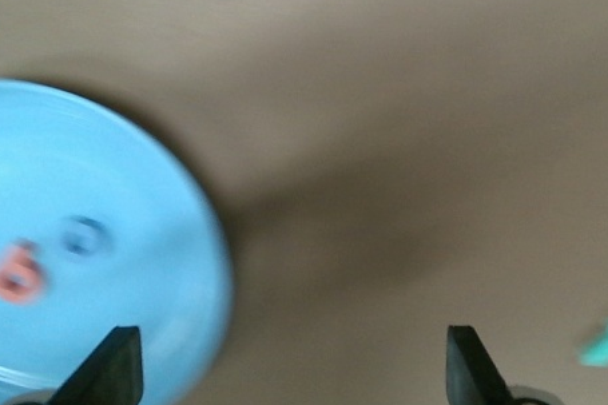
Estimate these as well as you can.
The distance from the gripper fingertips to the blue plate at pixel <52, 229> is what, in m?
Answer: 0.170
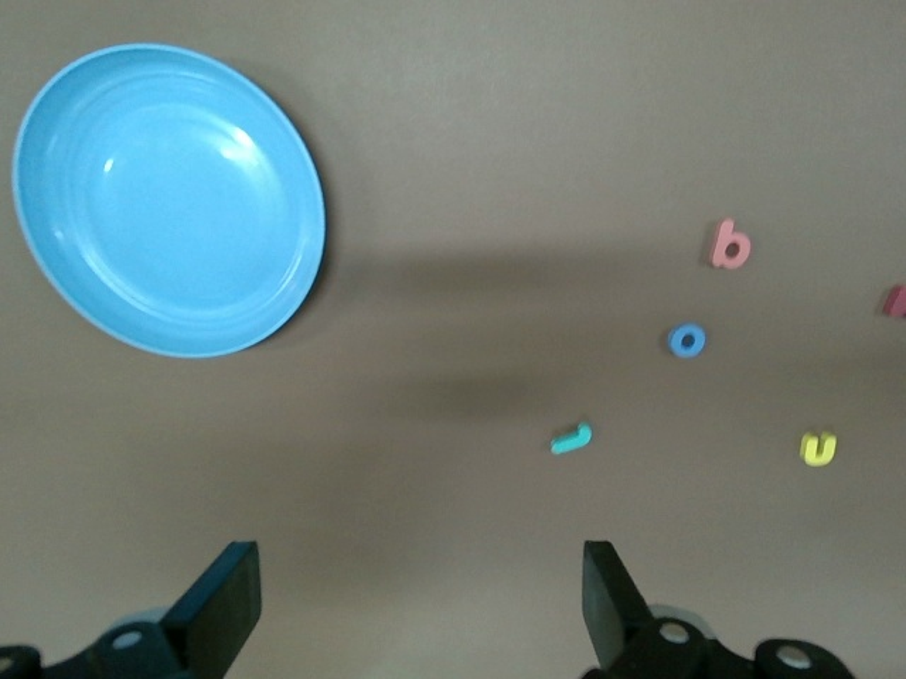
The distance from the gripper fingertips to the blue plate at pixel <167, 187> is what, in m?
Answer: 0.320
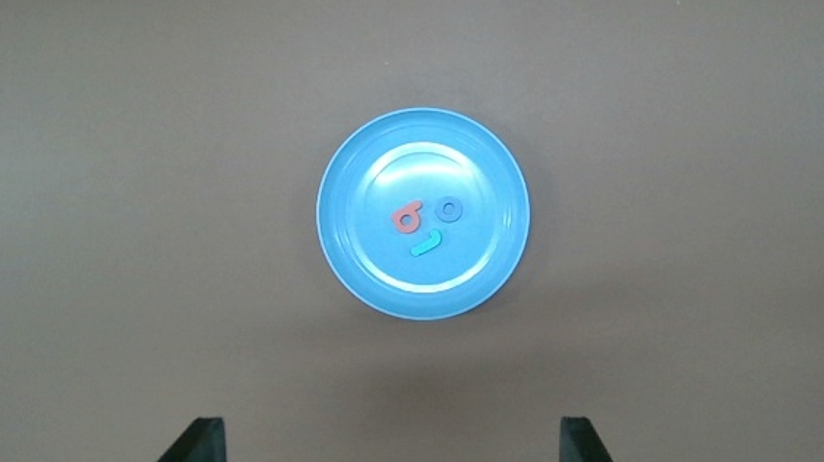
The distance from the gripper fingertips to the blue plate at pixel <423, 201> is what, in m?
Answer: 0.385
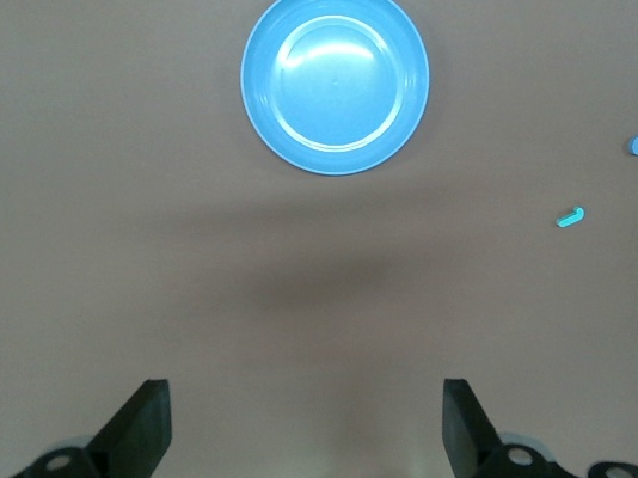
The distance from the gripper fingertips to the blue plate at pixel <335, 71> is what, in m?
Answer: 0.399
